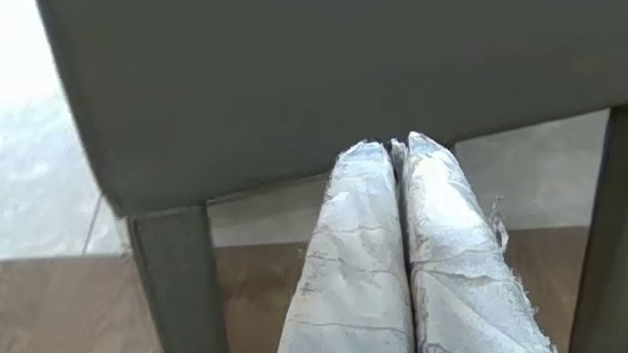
The surface at (179, 267) or the surface at (13, 287), which one's closer? Reply in plain English.
The surface at (179, 267) is closer.
Calculate the distance from the surface at (136, 35) to the surface at (179, 267). Reply in plain English.
Estimated: 148 mm.
Please estimate how far the surface at (251, 246) lies from the surface at (13, 287). Reply in plain English.
About 362 mm, straight-line.
camera distance: the surface at (251, 246) less than the surface at (136, 35)?
No
